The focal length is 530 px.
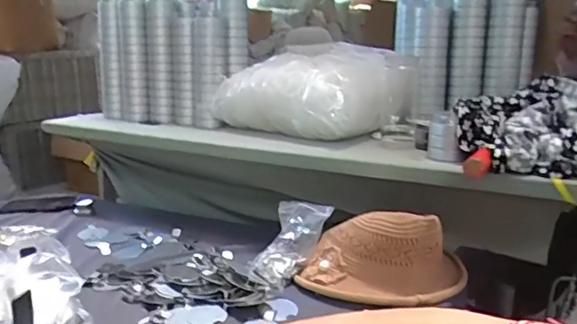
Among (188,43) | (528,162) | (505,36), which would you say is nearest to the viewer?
(528,162)

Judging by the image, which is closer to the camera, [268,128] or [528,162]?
[528,162]

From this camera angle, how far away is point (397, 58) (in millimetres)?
953

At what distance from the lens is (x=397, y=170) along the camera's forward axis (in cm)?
80.3

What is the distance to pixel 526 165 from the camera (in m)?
0.711

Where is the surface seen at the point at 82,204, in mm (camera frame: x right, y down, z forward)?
(-448, 92, 1151)

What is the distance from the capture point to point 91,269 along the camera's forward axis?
0.903 metres

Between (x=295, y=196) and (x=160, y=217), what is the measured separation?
0.298 meters

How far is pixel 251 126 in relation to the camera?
3.546 feet

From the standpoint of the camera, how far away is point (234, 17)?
3.637ft

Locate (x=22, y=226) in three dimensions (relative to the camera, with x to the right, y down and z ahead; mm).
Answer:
(-541, 130, 1075)

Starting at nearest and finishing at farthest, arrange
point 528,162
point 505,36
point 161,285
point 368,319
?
point 368,319
point 528,162
point 161,285
point 505,36

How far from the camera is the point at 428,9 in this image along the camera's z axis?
99.3 cm

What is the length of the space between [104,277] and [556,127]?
69.9 centimetres

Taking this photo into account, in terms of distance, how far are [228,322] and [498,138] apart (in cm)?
44.8

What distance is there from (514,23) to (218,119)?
0.599 meters

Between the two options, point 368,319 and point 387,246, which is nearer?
point 368,319

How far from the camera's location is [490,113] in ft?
2.613

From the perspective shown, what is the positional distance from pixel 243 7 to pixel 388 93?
0.359 meters

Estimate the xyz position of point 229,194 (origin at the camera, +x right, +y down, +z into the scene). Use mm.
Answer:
(-132, 74, 1192)

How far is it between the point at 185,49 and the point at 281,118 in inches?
11.45

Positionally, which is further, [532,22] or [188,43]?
[188,43]

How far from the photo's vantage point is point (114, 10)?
1173 millimetres
